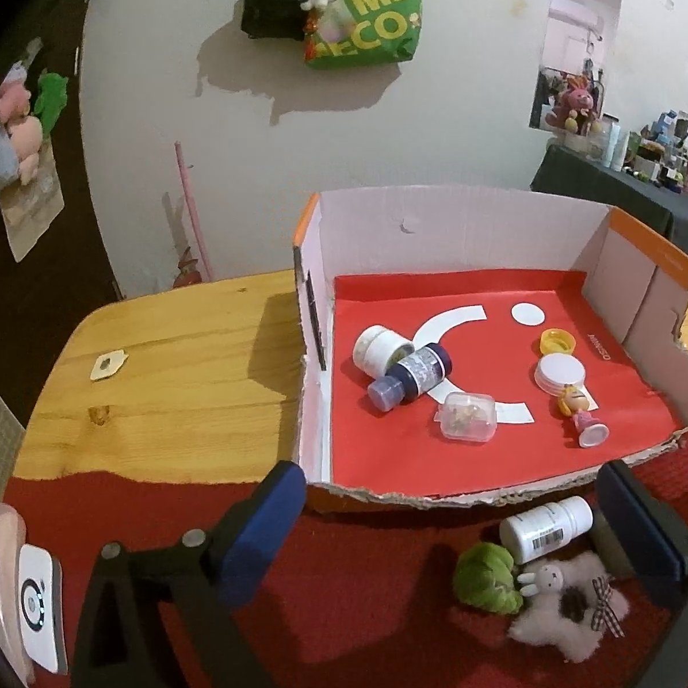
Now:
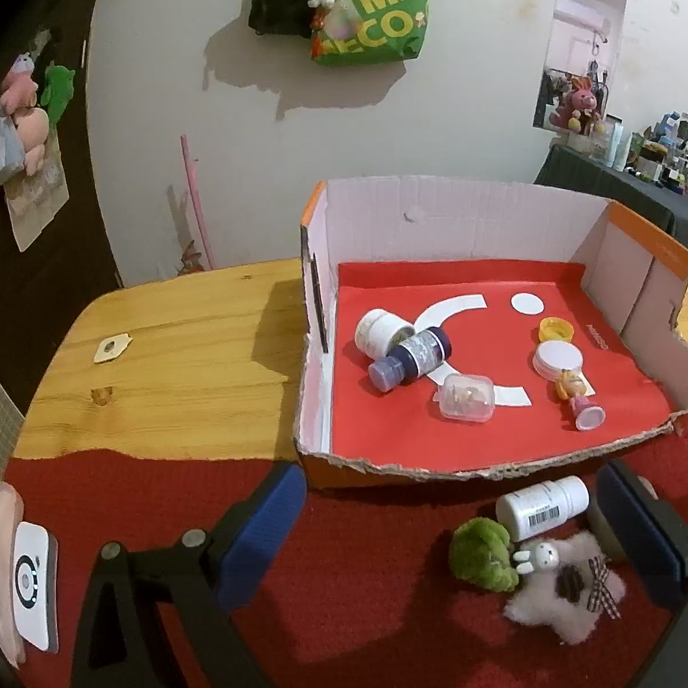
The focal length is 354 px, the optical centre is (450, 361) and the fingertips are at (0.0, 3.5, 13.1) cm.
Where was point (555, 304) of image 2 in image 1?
[556, 314]
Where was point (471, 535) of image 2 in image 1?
[475, 560]
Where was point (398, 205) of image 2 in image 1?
[394, 215]
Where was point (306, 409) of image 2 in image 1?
[305, 434]
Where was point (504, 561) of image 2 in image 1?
[508, 585]
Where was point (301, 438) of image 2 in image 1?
[301, 464]
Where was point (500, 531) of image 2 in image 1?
[503, 556]
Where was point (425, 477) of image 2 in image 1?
[428, 505]
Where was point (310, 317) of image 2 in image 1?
[306, 337]
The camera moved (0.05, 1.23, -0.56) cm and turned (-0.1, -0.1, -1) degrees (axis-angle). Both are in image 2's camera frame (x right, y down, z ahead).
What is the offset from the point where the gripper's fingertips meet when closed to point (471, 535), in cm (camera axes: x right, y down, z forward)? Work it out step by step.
In image 1: (475, 560)
Lens distortion: too large to triangulate
Depth by eye ~ 16.1 cm
Right of the camera ~ 1.1 cm
Down from the camera ~ 8.7 cm
From the fingertips = (right, down, depth) - fingertips = (1.1, 8.7, 16.1) - (0.0, 3.5, 13.1) = (1.1, 5.2, 3.0) cm
Is that point where the fingertips would close? no
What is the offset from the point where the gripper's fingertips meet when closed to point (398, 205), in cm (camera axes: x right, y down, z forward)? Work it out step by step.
In image 1: (394, 215)
Lens distortion: small
Without the rotation = (394, 215) rotated by (0.1, 0.1, 1) degrees = (397, 213)
Shift in y = 213 - 205 = 8 px, too small to triangulate
Depth by eye ~ 29.4 cm
Right of the camera ~ -4.7 cm
Down from the camera ~ -14.1 cm
From the fingertips = (right, down, depth) - fingertips = (-4.7, -14.1, 29.4) - (0.0, 3.5, 13.1) = (-4.7, -17.6, 16.3) cm
Is that point where the fingertips would close? no
